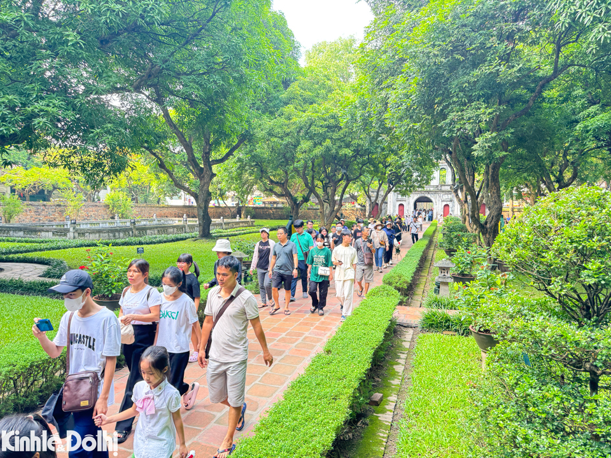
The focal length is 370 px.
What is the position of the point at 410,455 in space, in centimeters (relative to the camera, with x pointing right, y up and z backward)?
(95, -205, -337)

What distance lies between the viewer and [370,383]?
15.0 feet

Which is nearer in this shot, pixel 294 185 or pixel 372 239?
pixel 372 239

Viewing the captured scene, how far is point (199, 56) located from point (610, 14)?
9.85 metres

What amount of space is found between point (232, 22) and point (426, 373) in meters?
11.5

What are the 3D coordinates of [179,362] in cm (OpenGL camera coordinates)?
(-128, -135, -376)

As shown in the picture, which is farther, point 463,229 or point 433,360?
point 463,229

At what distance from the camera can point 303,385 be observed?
389 centimetres

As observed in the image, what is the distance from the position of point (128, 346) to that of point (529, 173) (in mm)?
18706

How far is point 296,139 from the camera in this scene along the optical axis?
766 inches

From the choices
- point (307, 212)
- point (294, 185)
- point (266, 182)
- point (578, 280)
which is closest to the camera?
point (578, 280)

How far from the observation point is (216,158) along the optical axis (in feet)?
77.5

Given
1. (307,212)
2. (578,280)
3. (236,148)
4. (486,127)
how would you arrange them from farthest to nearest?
(307,212), (236,148), (486,127), (578,280)

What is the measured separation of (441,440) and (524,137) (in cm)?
1204

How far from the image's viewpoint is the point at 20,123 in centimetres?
766

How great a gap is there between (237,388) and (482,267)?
4.61 meters

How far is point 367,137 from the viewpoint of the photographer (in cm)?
1756

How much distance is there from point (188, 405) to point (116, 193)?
128 feet

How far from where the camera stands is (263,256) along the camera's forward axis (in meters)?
7.43

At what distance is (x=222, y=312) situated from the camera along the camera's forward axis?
3.43 meters

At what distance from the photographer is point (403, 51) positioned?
1177 centimetres

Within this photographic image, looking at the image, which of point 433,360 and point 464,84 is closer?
point 433,360

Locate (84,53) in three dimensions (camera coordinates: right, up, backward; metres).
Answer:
(-4.83, 3.83, -8.10)
